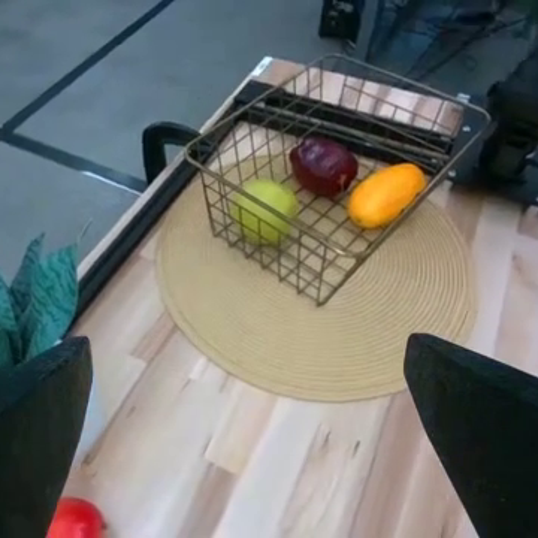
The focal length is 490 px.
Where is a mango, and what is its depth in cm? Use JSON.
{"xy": [384, 190], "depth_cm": 56.9}
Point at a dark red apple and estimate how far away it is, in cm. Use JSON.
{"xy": [323, 165], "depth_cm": 59.3}
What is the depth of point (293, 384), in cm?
47.6
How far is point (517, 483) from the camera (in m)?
0.073
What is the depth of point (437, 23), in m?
2.600
